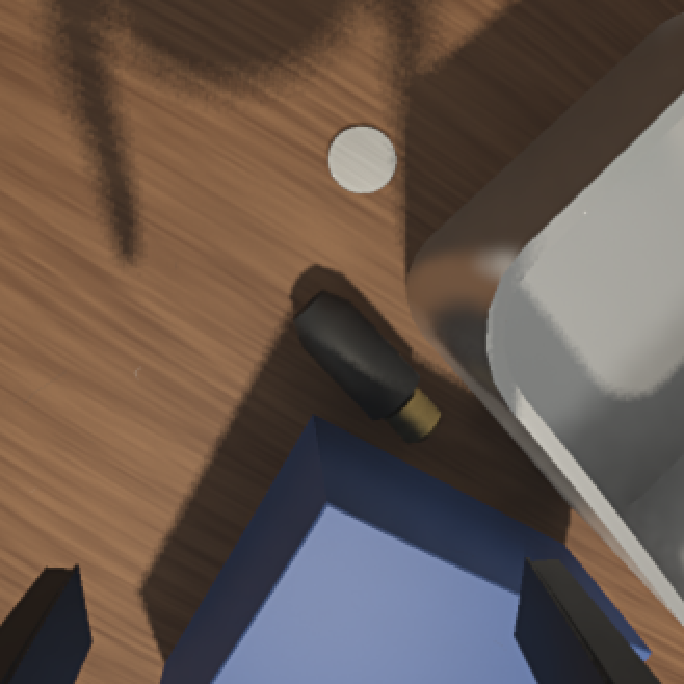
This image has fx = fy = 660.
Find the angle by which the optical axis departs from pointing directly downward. 11 degrees
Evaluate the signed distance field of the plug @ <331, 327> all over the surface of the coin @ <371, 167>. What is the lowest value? 0.029 meters
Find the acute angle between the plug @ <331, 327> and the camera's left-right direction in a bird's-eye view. 47 degrees
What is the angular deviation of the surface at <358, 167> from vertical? 90 degrees
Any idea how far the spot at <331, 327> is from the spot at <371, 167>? 0.047 meters
